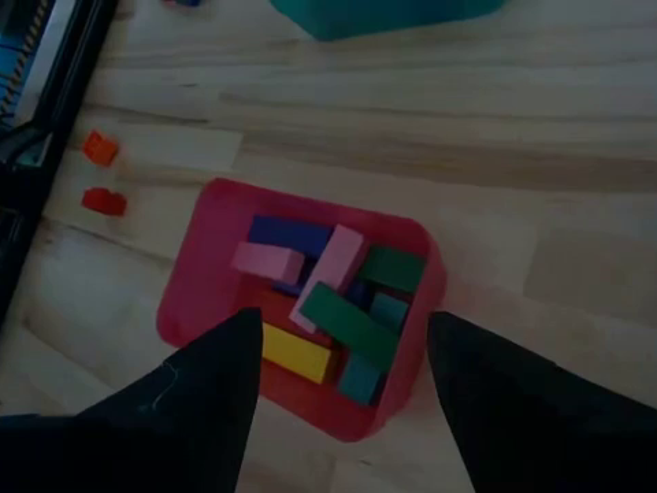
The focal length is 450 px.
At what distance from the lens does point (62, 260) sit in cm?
51.8

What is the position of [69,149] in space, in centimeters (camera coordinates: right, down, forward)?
(-34.4, -12.8, 57.1)

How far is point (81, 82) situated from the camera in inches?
22.84

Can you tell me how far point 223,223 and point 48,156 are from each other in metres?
0.369

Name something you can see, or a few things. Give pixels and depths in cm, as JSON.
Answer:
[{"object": "long blocks", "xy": [329, 280], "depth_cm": 30.3}]

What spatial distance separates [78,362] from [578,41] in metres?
0.527

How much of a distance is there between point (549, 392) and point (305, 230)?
275 mm

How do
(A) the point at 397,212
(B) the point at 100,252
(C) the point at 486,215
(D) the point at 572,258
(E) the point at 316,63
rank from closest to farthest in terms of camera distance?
(D) the point at 572,258 → (C) the point at 486,215 → (A) the point at 397,212 → (E) the point at 316,63 → (B) the point at 100,252

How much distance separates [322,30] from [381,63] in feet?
0.205

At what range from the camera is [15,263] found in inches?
21.81

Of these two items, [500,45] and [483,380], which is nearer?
[483,380]

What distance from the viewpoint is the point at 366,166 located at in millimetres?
348

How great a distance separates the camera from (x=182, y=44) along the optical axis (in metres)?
0.500

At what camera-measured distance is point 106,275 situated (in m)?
0.471

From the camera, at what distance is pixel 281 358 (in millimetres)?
323

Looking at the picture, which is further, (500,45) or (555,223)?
(500,45)

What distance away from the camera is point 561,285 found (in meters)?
0.266

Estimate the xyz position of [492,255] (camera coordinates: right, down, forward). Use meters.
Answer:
(0.104, 0.006, 0.288)
